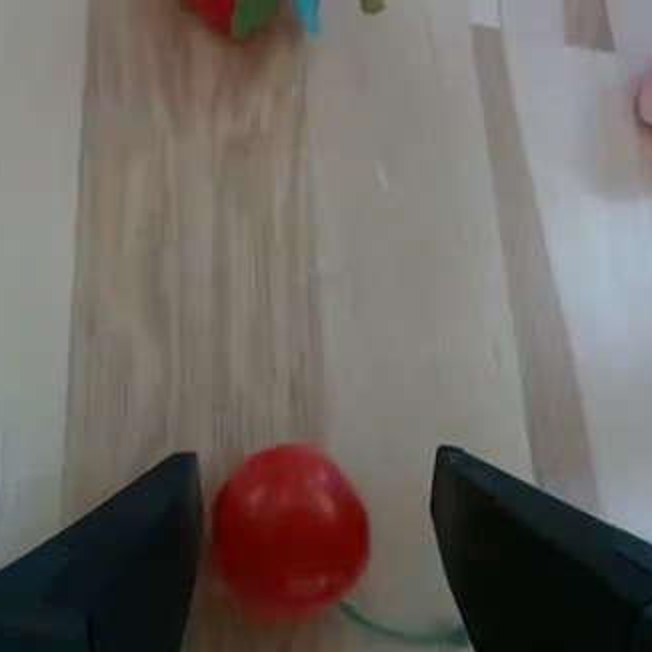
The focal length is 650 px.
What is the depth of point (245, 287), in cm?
12.3
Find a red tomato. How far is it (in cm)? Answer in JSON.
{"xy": [291, 519], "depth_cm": 9.6}
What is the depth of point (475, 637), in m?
0.089
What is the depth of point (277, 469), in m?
0.101
